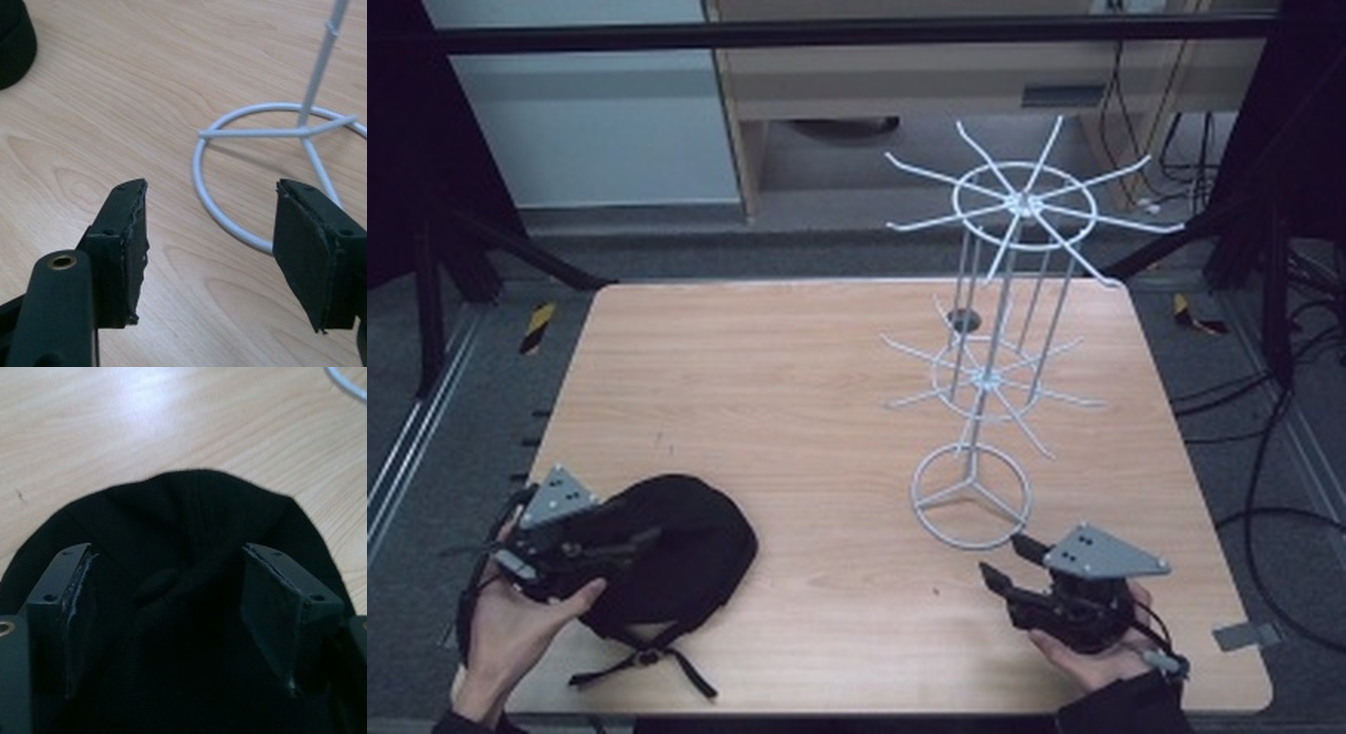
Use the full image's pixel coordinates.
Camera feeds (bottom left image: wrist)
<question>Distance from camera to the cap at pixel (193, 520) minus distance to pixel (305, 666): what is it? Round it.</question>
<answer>5 inches</answer>
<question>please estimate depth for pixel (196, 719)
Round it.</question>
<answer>6 inches</answer>
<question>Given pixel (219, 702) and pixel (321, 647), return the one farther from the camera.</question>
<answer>pixel (219, 702)</answer>
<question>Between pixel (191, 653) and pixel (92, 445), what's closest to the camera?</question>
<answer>pixel (191, 653)</answer>
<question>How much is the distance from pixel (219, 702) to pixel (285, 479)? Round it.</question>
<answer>7 inches</answer>
